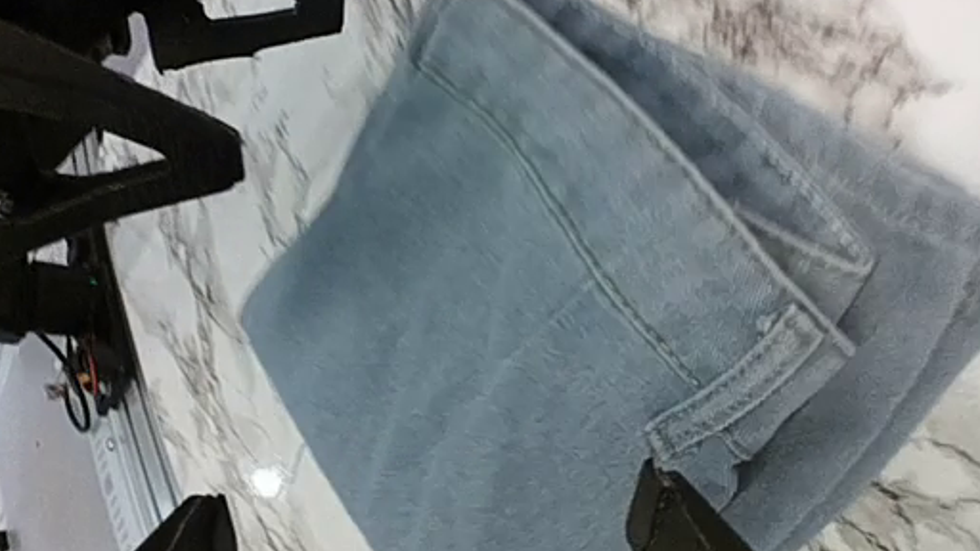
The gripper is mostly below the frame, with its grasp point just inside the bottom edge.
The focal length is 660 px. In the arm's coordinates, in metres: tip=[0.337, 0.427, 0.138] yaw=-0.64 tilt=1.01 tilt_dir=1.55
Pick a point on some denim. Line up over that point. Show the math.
Denim: pixel (590, 257)
Spot straight below the gripper: (657, 463)
Gap right in the image ≈ -0.010 m
Gap up in the image ≈ 0.059 m
Image right, in the arm's axes = (cos(yaw), sin(yaw)) = (cos(-0.64), sin(-0.64)) = (0.802, -0.597)
Image up, in the arm's axes = (-sin(yaw), cos(yaw)) = (0.597, 0.802)
Move = gap right · image right + gap up · image up = -0.010 · (0.802, -0.597) + 0.059 · (0.597, 0.802) = (0.027, 0.053) m
New position = tip + move = (0.337, 0.427) + (0.027, 0.053) = (0.364, 0.480) m
Distance to move = √(0.027² + 0.053²) = 0.059 m
Lined up already (within 0.02 m)? 0.059 ≥ 0.02, so no
